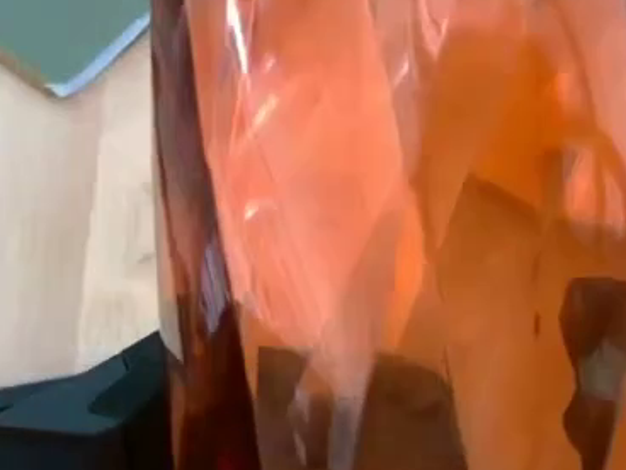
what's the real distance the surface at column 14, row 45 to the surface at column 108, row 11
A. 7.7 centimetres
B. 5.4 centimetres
A
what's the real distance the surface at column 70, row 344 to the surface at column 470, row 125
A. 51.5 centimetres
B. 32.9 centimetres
B
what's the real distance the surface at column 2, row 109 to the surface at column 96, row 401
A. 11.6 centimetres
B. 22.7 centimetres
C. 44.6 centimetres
C
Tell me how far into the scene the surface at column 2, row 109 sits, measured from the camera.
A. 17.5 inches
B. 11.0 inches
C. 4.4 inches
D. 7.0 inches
A
